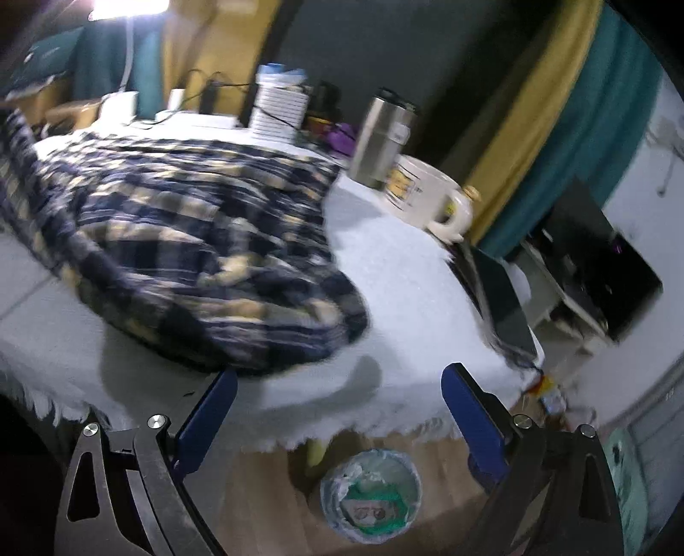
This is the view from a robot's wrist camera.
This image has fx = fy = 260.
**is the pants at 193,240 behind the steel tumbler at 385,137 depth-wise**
no

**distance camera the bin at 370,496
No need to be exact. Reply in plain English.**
Relative to the camera, the bin at 370,496 sits at a depth of 48 cm.

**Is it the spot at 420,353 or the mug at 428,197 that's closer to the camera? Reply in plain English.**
Depth-wise, of the spot at 420,353 and the mug at 428,197, the nearer is the spot at 420,353.

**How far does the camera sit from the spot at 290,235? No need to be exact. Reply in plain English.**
The spot at 290,235 is at a depth of 20 cm.

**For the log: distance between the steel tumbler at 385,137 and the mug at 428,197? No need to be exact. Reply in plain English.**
The segment joining the steel tumbler at 385,137 and the mug at 428,197 has a length of 12 cm.

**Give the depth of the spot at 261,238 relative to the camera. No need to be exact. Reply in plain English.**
In this image, the depth of the spot at 261,238 is roughly 18 cm.

